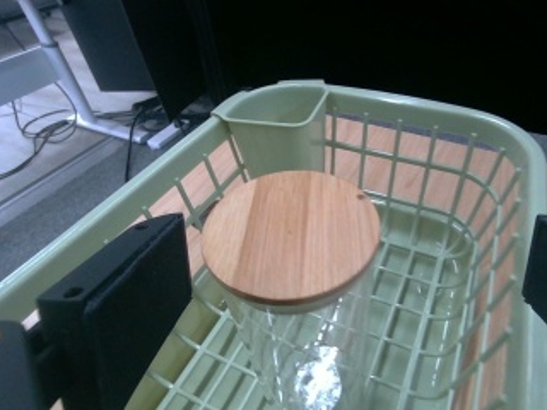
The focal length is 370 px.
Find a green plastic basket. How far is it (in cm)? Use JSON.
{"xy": [440, 106], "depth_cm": 27.8}
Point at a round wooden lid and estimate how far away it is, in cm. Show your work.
Pixel: (293, 236)
Edges: (202, 237), (380, 237)
Size in pixels = 380 - 202 = 178 px
Physical size: about 6.6 cm
Distance from the camera = focal length * physical size / size in pixels = 370 * 6.6 / 178 = 13.7 cm
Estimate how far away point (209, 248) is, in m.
0.134
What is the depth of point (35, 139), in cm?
174.9
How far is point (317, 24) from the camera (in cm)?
140.2
